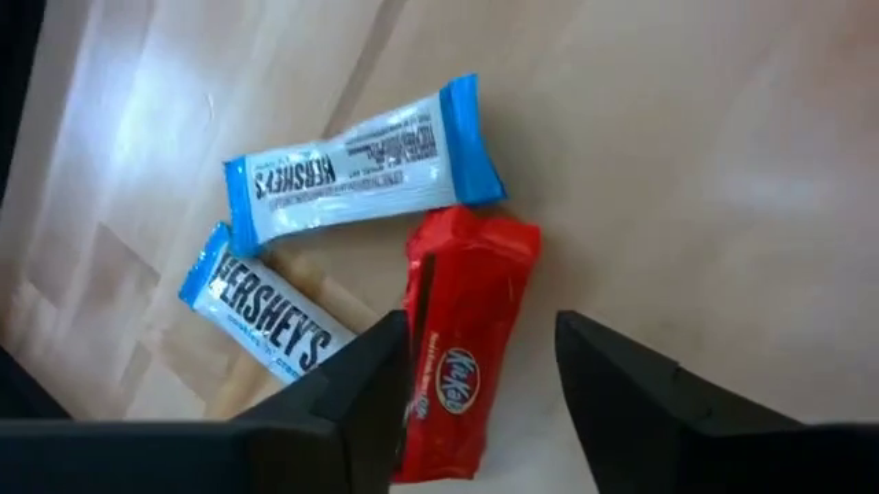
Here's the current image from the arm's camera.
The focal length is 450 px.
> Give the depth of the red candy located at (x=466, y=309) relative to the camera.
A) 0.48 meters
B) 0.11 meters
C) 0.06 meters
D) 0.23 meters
B
